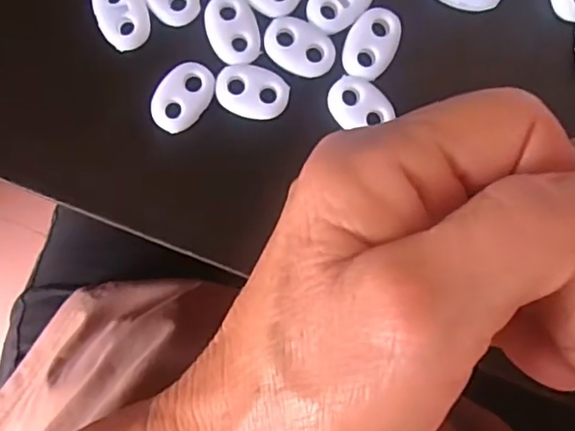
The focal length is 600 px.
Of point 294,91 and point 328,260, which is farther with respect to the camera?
point 294,91

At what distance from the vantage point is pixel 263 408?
11.7 cm

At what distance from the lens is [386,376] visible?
10.6cm

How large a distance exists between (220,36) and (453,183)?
0.298 ft

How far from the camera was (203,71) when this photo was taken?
0.18 metres

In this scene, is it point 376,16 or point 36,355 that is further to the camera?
point 36,355

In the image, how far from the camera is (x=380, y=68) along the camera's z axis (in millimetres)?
185

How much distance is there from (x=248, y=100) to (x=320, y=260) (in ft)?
0.26

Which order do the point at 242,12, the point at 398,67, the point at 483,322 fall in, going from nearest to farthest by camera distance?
the point at 483,322 < the point at 242,12 < the point at 398,67

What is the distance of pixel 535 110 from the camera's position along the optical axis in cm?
13.2

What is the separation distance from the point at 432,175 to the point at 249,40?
0.08 m

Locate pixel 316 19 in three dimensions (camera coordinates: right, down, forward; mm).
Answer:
(9, -60, 183)

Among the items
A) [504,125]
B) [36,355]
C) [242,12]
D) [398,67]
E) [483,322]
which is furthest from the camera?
[36,355]

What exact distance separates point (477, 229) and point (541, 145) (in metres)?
0.04

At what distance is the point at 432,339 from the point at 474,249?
0.059 ft

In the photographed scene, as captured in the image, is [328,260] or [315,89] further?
[315,89]

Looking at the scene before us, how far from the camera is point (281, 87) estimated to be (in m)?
0.18

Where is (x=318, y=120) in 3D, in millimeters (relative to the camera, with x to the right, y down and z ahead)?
(10, -30, 187)

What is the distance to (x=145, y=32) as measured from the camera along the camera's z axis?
0.594 feet

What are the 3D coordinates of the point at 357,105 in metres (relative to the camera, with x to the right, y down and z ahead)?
(0.022, -0.034, 0.184)

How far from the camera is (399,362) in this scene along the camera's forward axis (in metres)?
0.10

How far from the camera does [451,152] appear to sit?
0.13m

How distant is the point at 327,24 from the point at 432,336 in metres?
0.11
